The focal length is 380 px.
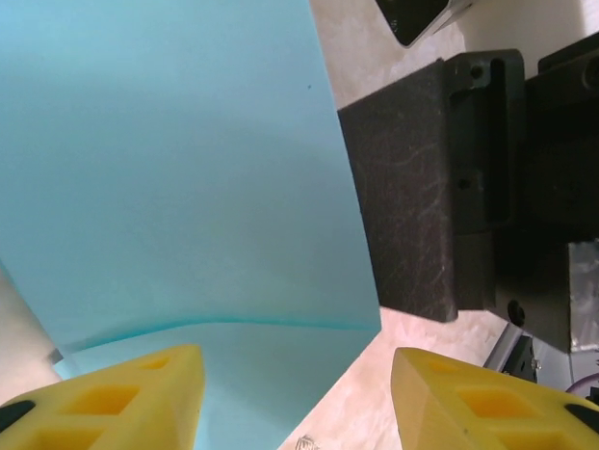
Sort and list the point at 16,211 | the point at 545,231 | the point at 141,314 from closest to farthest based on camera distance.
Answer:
the point at 545,231
the point at 16,211
the point at 141,314

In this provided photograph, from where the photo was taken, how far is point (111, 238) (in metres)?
0.125

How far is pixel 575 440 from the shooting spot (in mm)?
55

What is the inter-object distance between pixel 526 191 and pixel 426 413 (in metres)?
0.050

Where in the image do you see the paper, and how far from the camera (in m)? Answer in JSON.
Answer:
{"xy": [167, 165], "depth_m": 0.128}

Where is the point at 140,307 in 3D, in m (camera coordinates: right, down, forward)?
(-0.055, 0.029, 0.130)

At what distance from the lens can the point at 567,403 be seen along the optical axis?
6.4 cm

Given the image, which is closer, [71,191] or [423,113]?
[423,113]

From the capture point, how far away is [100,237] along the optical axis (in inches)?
4.82

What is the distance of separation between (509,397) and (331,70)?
18.5 cm

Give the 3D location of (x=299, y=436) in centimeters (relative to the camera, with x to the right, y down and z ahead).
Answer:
(0.0, 10.4, 18.5)

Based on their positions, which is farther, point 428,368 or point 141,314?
point 141,314

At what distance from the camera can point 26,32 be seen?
0.109m

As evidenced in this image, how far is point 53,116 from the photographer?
11.4cm

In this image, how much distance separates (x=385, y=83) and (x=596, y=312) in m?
0.210

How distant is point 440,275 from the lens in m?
0.078

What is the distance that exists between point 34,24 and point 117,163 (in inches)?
1.78

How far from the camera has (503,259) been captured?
86 mm
